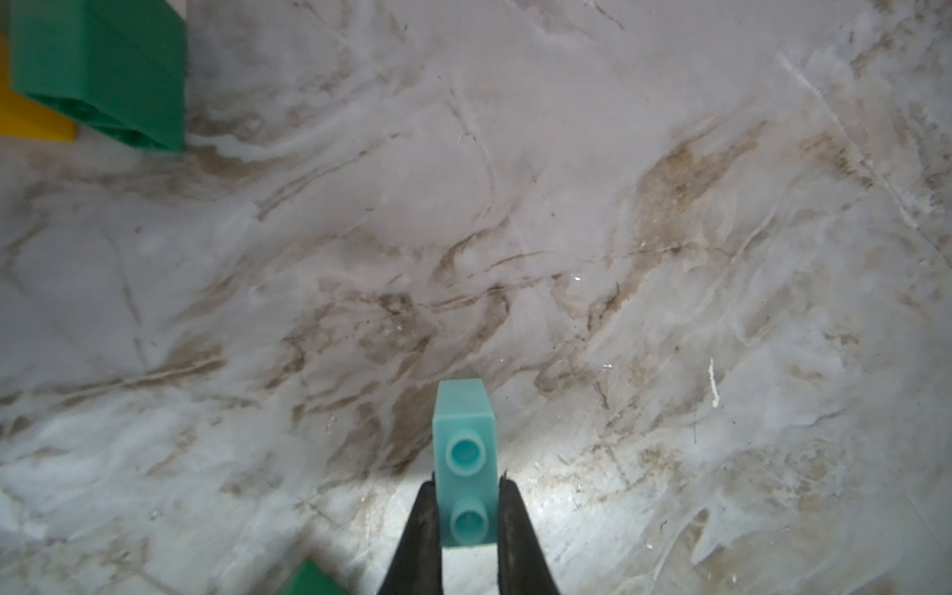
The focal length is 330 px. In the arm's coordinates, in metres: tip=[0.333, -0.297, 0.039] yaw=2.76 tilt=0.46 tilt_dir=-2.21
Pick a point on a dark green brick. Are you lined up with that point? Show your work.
Dark green brick: pixel (104, 67)
Where the gripper would land: (470, 498)
Error right in the image ~ -0.091 m
Error up in the image ~ 0.107 m
Image right, in the arm's axes = (cos(yaw), sin(yaw)) = (cos(2.76), sin(2.76)) = (-0.928, 0.372)
Image up, in the arm's axes = (-sin(yaw), cos(yaw)) = (-0.372, -0.928)
Move = error right * image right + error up * image up = -0.091 * (-0.928, 0.372) + 0.107 * (-0.372, -0.928) = (0.045, -0.133) m
New position = tip + move = (0.333, -0.297) + (0.045, -0.133) = (0.378, -0.430) m
Length of the move = sqrt(0.045**2 + (-0.133)**2) = 0.140 m
Lined up (within 0.02 m)? 0.140 >= 0.02, so no
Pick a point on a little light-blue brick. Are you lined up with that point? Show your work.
Little light-blue brick: pixel (465, 428)
Where the gripper would land: (470, 498)
Error right in the image ~ -0.003 m
Error up in the image ~ 0.023 m
Image right, in the arm's axes = (cos(yaw), sin(yaw)) = (cos(2.76), sin(2.76)) = (-0.928, 0.372)
Image up, in the arm's axes = (-sin(yaw), cos(yaw)) = (-0.372, -0.928)
Move = error right * image right + error up * image up = -0.003 * (-0.928, 0.372) + 0.023 * (-0.372, -0.928) = (-0.006, -0.022) m
New position = tip + move = (0.333, -0.297) + (-0.006, -0.022) = (0.327, -0.319) m
Length of the move = sqrt((-0.006)**2 + (-0.022)**2) = 0.023 m
Lined up (within 0.02 m)? 0.023 >= 0.02, so no
